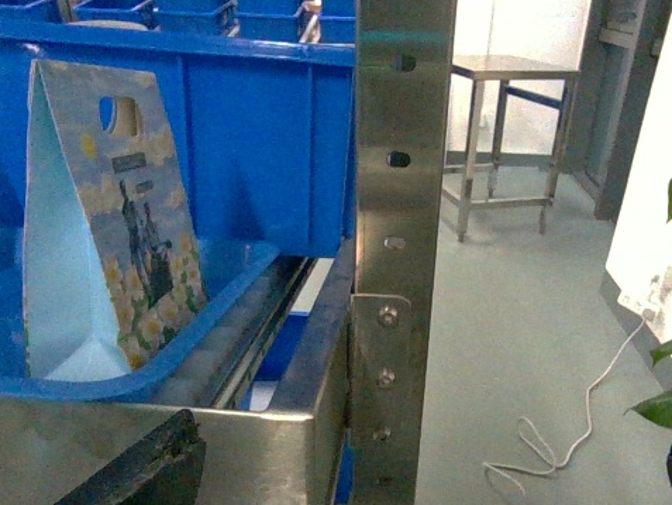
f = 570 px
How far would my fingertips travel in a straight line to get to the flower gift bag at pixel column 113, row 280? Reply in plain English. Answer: Straight-line range from the fingertips to the flower gift bag at pixel column 113, row 280: 21.5 cm.
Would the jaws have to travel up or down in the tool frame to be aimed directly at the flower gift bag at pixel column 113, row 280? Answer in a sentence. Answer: In the tool frame, pointing straight at the flower gift bag at pixel column 113, row 280 requires the gripper to move down.
